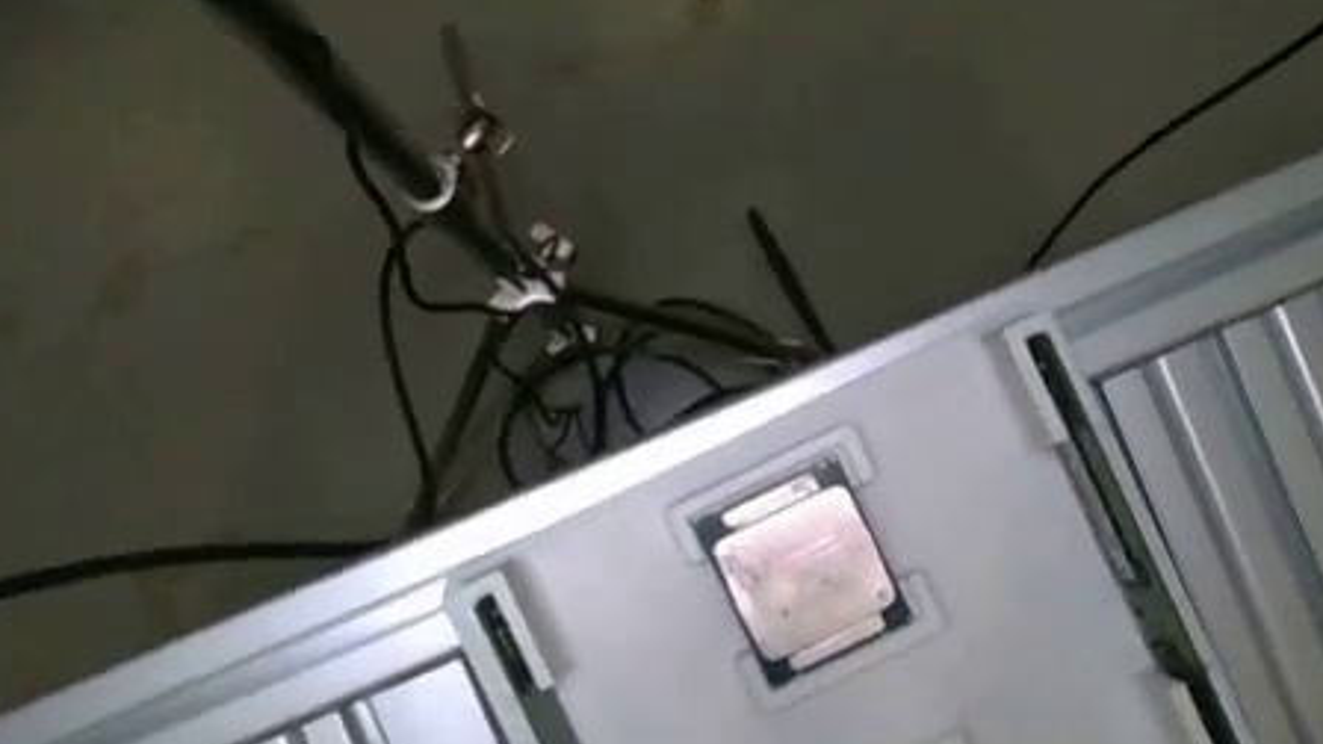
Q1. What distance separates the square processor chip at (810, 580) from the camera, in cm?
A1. About 32.6 centimetres.

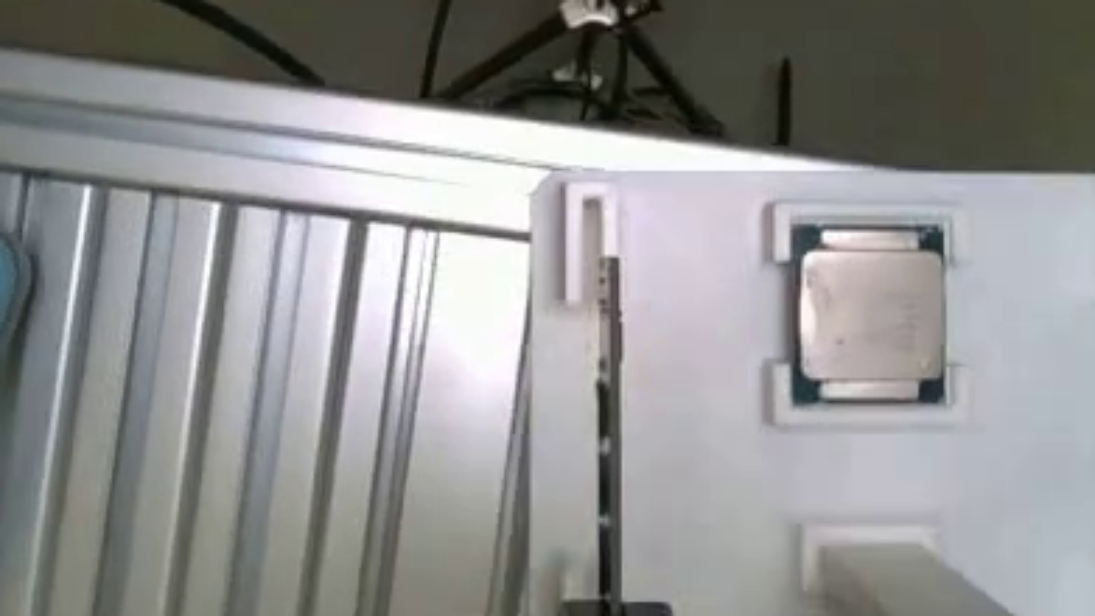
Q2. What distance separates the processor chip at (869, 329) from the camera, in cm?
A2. About 31.9 centimetres.

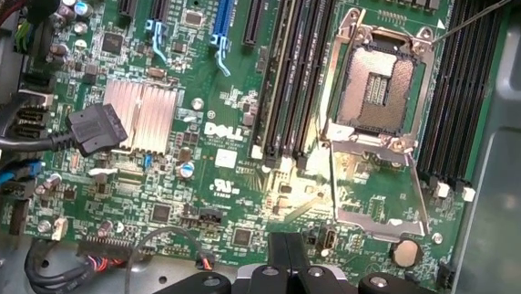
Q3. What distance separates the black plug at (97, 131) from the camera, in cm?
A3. About 17.4 centimetres.

